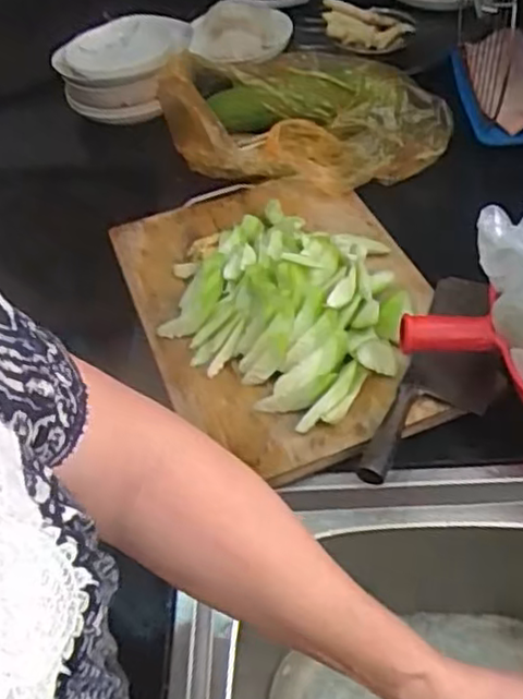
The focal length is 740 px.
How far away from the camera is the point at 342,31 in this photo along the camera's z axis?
99.9 centimetres

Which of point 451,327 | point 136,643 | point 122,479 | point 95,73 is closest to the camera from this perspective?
point 122,479

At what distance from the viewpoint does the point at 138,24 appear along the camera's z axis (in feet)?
3.422

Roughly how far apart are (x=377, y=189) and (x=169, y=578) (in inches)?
23.23

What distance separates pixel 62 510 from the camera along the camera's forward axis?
1.054 ft

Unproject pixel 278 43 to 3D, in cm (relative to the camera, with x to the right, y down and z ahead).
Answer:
(2.4, -44.1, 106.0)

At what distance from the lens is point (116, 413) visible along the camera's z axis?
1.358 ft

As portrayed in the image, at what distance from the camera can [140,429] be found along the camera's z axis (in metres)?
0.418

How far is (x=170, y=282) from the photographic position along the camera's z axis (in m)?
0.790

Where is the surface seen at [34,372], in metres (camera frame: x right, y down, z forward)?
(-0.103, 0.010, 0.338)

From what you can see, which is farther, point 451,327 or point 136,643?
point 451,327

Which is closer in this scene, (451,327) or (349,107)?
(451,327)

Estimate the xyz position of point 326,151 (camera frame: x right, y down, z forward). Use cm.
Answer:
(7.6, -23.3, 86.3)

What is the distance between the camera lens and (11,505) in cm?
28.8

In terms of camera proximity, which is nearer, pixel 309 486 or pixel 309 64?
pixel 309 486

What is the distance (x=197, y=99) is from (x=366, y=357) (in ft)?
1.308

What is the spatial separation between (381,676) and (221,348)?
34.9 centimetres

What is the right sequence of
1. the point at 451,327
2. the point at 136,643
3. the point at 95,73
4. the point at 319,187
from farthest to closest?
the point at 95,73 > the point at 319,187 > the point at 451,327 > the point at 136,643

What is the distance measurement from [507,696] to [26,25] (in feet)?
4.409

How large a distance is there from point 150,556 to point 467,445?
32.6 cm

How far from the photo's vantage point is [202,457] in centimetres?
43.0

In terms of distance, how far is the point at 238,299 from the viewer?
0.720 m

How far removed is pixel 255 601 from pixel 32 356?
19.7 centimetres
